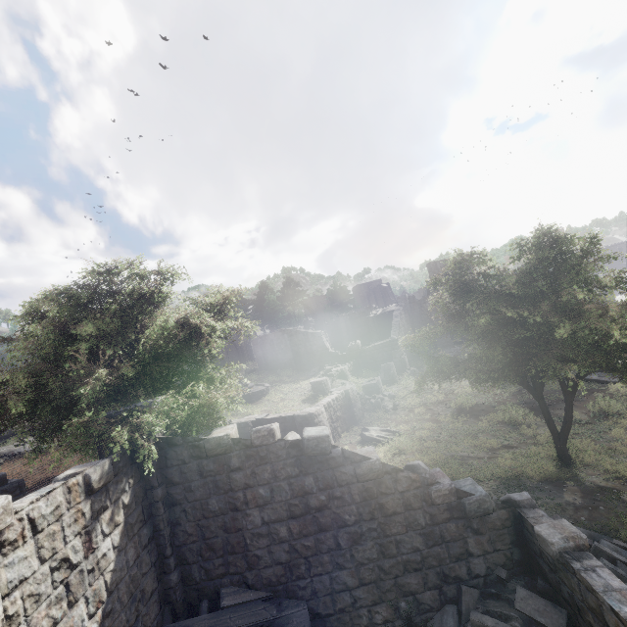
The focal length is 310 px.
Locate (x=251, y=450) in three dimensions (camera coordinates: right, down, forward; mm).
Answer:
(-1578, 3467, 7953)

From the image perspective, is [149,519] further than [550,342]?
No

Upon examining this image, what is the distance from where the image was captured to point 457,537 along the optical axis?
306 inches

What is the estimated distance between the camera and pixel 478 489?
805 cm

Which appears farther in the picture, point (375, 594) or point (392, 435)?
point (392, 435)

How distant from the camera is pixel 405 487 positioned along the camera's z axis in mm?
7855

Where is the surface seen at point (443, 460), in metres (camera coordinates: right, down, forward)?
(6.00, 6.82, 14.50)

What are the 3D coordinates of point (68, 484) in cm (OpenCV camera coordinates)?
(-441, 307, 563)

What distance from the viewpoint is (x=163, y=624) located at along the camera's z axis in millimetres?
7098

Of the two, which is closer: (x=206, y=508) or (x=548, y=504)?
(x=206, y=508)

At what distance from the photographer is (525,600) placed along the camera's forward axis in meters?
7.01

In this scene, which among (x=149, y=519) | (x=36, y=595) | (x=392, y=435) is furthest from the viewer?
(x=392, y=435)

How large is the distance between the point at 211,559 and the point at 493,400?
18.6 meters

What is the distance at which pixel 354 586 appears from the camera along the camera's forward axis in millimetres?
7637

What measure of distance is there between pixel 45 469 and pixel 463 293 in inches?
1004

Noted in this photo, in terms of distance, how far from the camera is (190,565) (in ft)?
25.4

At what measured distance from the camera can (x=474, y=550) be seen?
305 inches

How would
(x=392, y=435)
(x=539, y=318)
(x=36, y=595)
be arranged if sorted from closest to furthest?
(x=36, y=595) < (x=539, y=318) < (x=392, y=435)

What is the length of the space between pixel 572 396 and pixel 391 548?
1049 centimetres

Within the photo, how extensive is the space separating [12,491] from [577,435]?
2275cm

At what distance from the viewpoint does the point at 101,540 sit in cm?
605

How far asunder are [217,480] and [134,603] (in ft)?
8.61

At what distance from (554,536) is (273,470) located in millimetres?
6311
